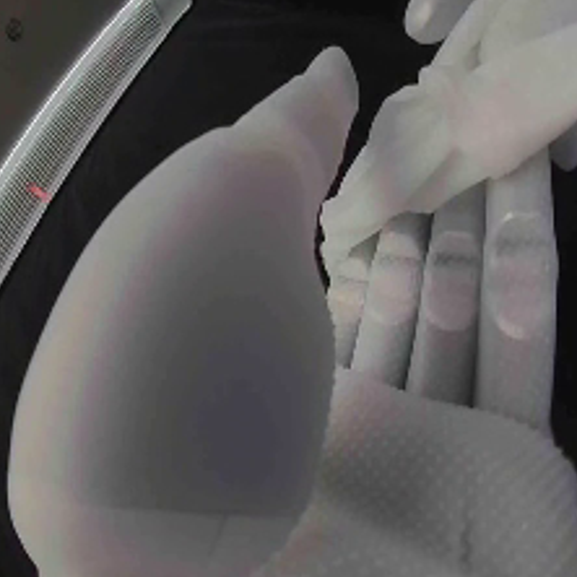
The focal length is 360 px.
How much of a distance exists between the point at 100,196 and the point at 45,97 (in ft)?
1.240

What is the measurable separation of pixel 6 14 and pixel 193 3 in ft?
2.680

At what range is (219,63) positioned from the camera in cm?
107.0

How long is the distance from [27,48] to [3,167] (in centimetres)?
34.1

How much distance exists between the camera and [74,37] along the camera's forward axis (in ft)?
3.211

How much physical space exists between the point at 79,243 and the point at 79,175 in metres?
0.269

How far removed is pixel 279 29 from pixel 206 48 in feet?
0.964

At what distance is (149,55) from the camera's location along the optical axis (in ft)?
4.066

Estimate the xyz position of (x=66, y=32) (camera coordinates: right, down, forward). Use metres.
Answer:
(-0.796, -0.693, 0.948)

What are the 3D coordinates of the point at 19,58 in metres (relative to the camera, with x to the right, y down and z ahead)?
(-0.906, -0.571, 0.851)

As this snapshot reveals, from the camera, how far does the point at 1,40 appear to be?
2.550 ft

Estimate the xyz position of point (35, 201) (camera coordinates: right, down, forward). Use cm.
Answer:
(-92.4, -21.6, 106.8)

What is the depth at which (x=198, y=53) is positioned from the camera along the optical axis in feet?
3.736

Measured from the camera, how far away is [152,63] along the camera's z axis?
1.227 metres

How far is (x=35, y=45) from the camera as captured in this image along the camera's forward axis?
878 millimetres

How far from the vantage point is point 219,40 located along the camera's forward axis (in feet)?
3.697

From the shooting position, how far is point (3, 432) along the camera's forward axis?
84.2cm
